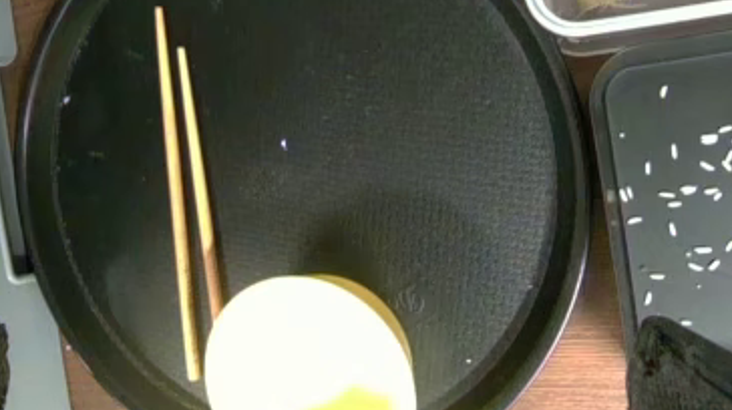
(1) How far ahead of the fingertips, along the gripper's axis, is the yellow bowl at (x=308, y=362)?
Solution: 0.201m
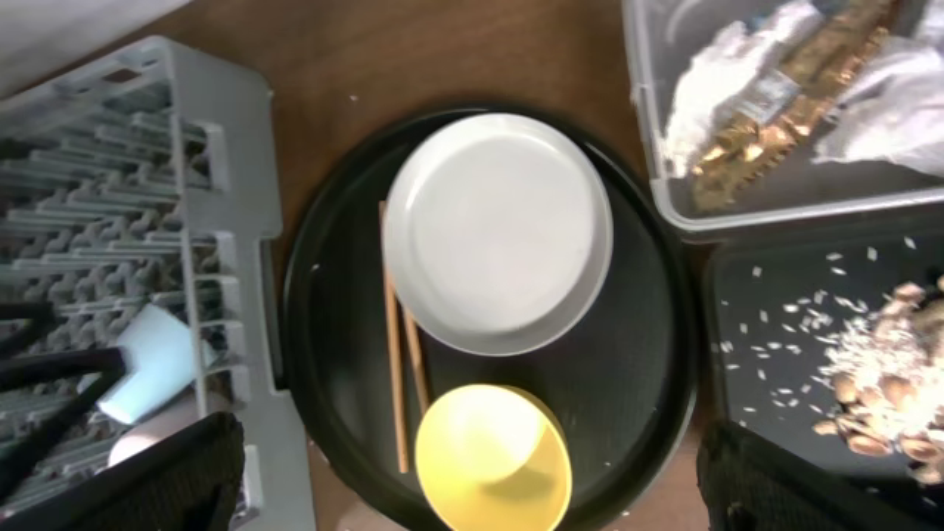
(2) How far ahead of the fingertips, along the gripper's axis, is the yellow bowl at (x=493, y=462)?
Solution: 0.218m
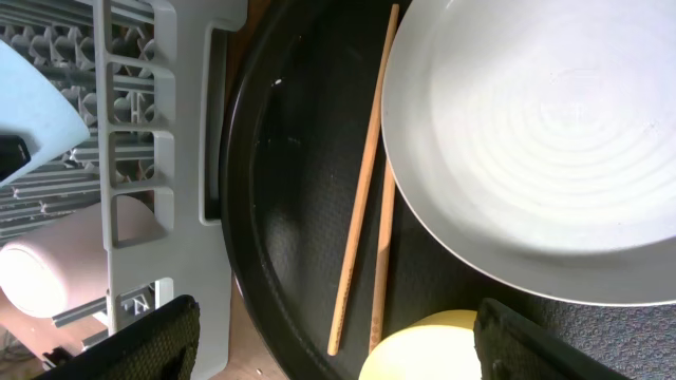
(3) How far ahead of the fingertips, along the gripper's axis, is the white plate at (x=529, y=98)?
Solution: 0.106m
